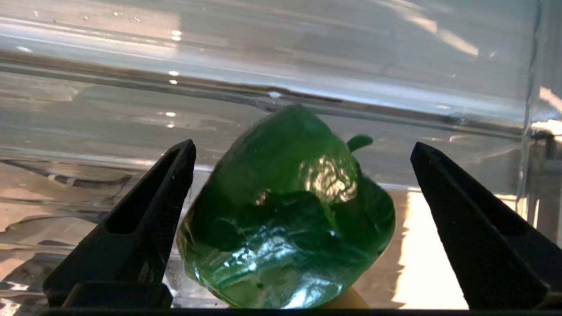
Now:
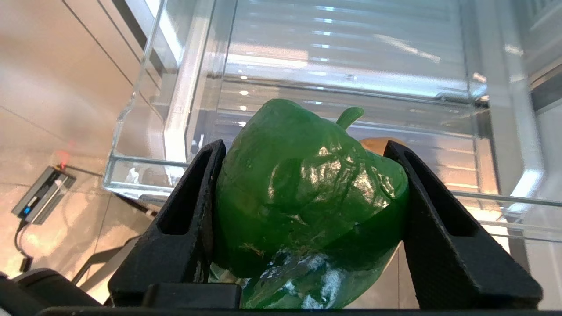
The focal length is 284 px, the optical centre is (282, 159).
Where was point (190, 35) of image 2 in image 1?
out of view
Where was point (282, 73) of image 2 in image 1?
[118, 62]
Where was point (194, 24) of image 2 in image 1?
out of view
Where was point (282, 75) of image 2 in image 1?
[118, 65]
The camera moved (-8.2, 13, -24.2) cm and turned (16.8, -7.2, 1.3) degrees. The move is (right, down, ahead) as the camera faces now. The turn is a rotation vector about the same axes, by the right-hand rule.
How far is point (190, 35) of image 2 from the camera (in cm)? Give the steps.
In image 1: out of view, so can't triangulate
Estimated depth ≈ 37.6 cm
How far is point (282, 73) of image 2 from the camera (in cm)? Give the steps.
In image 1: (118, 62)
Lens distortion: small
With the camera's turn undone = (118, 62) rotated by (-16.8, 7.2, -1.3) degrees = (168, 155)
Parallax in x = 168 − 282 = -114 px
Pixels from centre = 168 − 282 = -114 px
Depth = (focal length × move right − pixels from centre × move ahead) ÷ parallax = (284 × (-8.2) − (-114) × (-24.2)) ÷ (-114) = (-2328.8 − 2758.8) ÷ (-114) = -5087.6 ÷ (-114) = 44.6 cm
